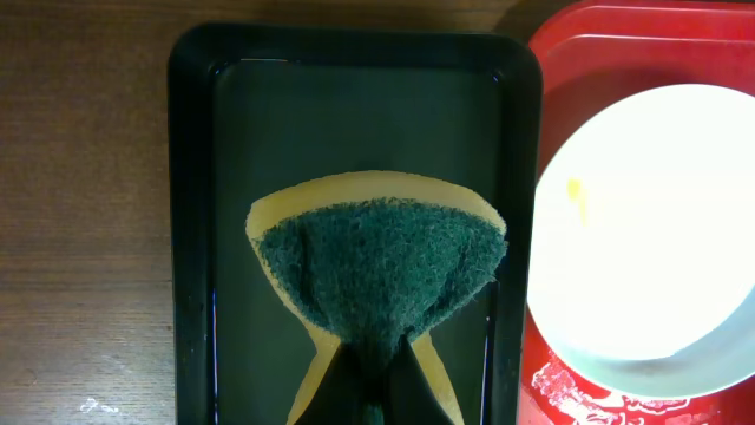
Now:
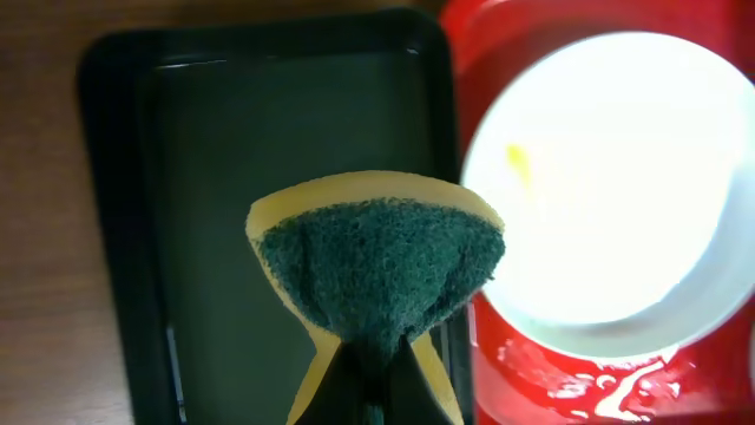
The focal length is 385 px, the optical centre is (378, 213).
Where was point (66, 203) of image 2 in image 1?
[125, 180]
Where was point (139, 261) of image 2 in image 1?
[198, 248]
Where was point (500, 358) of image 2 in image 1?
[534, 382]
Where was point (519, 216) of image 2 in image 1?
[572, 248]
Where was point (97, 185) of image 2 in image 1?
[175, 169]
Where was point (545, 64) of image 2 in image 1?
[623, 106]
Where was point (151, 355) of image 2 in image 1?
[197, 344]
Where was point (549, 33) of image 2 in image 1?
[624, 75]
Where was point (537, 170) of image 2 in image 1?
[595, 205]
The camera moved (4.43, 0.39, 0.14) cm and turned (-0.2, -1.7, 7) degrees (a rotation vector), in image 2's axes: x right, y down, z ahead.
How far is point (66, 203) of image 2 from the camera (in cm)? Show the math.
Same point in image 1: (125, 180)
Lens distortion: small
Corrected for the turn = (125, 180) rotated by (0.2, 1.7, -7) degrees = (139, 209)
Shift in x = 139 - 66 = 73 px
Pixels from centre = 139 - 378 = -239 px
Depth = (focal length × move right - pixels from centre × move ahead) / shift = (385 × 4.43 - (-239) × 0.14) / 73 = (1705.55 - (-33.46)) / 73 = 1739.01 / 73 = 23.8 cm
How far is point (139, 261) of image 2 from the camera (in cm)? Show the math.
Same point in image 1: (198, 248)
Lens distortion: small
Corrected for the turn = (198, 248) rotated by (0.2, 1.7, -7) degrees = (217, 267)
Shift in x = 217 - 139 = 78 px
Pixels from centre = 217 - 378 = -161 px
Depth = (focal length × move right - pixels from centre × move ahead) / shift = (385 × 4.43 - (-161) × 0.14) / 78 = (1705.55 - (-22.54)) / 78 = 1728.09 / 78 = 22.2 cm
